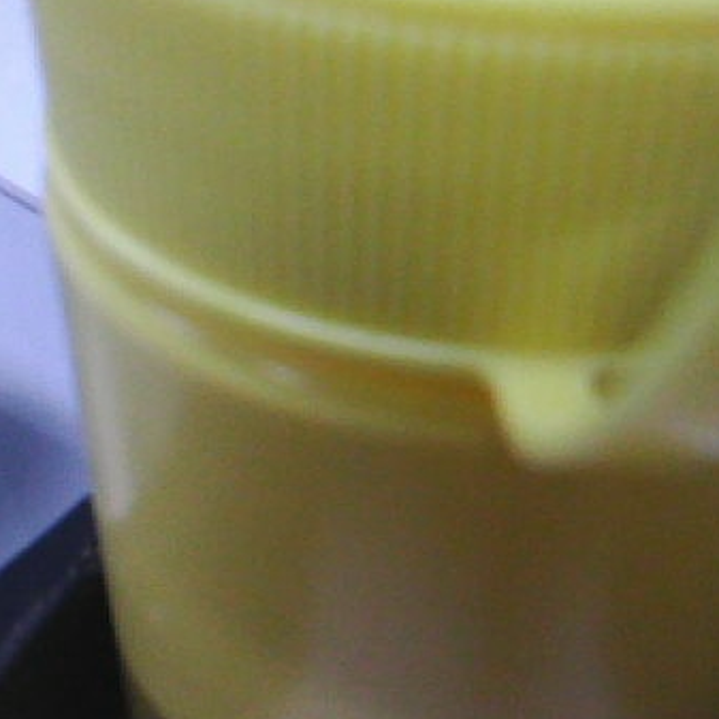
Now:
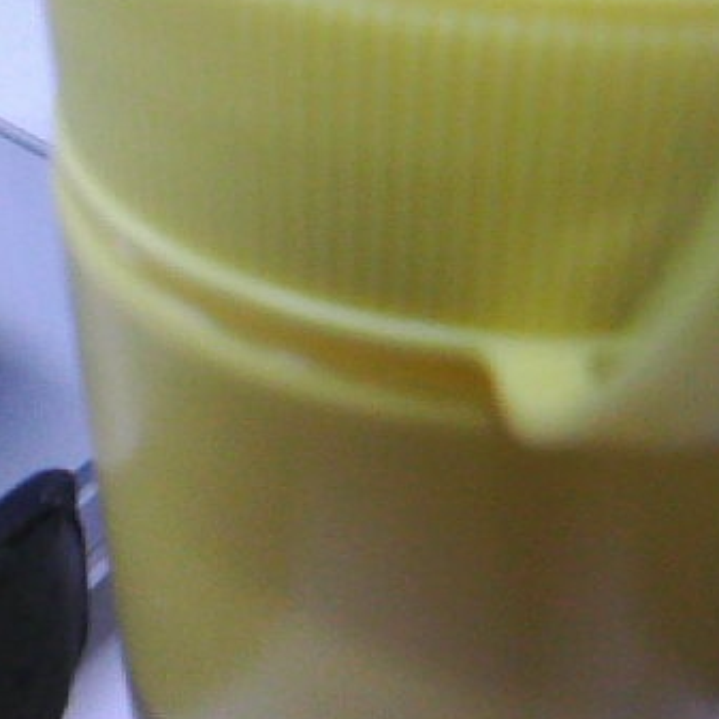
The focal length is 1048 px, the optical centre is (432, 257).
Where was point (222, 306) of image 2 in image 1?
moved
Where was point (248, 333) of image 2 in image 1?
moved
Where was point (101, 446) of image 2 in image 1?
moved
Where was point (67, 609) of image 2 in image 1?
on the gripper
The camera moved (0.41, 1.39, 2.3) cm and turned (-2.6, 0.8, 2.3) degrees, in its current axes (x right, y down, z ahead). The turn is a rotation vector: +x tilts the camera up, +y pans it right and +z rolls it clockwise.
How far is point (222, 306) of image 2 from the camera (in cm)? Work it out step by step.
Same point in image 1: it moved, so can't triangulate
Depth by eye ≈ 10.4 cm
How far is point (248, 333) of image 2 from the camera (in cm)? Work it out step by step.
Same point in image 1: it moved, so can't triangulate
Depth by eye ≈ 9.9 cm
